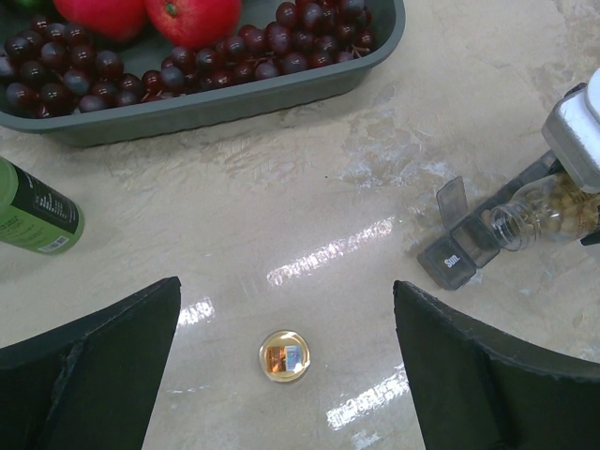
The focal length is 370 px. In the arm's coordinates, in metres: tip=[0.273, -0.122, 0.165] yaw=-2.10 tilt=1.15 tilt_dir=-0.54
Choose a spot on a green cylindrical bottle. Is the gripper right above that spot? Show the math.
Green cylindrical bottle: pixel (33, 212)
Spot straight below the gripper: (287, 316)
Error right in the image ≈ -0.169 m
Error up in the image ≈ 0.060 m
Image right, in the arm's axes = (cos(yaw), sin(yaw)) = (cos(-2.10), sin(-2.10)) = (-0.505, -0.863)
Image up, in the arm's axes = (-sin(yaw), cos(yaw)) = (0.863, -0.505)
Move = error right × image right + error up × image up = -0.169 × (-0.505, -0.863) + 0.060 × (0.863, -0.505) = (0.137, 0.116) m
Goal = tip + move = (0.273, -0.122) + (0.137, 0.116) = (0.410, -0.006) m
Distance to move = √(0.137² + 0.116²) = 0.180 m
Lined up (within 0.02 m)? 0.180 ≥ 0.02, so no
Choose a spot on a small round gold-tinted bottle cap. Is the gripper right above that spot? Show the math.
Small round gold-tinted bottle cap: pixel (284, 357)
Spot straight below the gripper: (287, 316)
Error right in the image ≈ -0.002 m
Error up in the image ≈ -0.032 m
Image right, in the arm's axes = (cos(yaw), sin(yaw)) = (cos(-2.10), sin(-2.10)) = (-0.505, -0.863)
Image up, in the arm's axes = (-sin(yaw), cos(yaw)) = (0.863, -0.505)
Move = error right × image right + error up × image up = -0.002 × (-0.505, -0.863) + (-0.032) × (0.863, -0.505) = (-0.027, 0.018) m
Goal = tip + move = (0.273, -0.122) + (-0.027, 0.018) = (0.246, -0.104) m
Distance to move = √((-0.027)² + 0.018²) = 0.032 m
Lined up (within 0.02 m)? 0.032 ≥ 0.02, so no
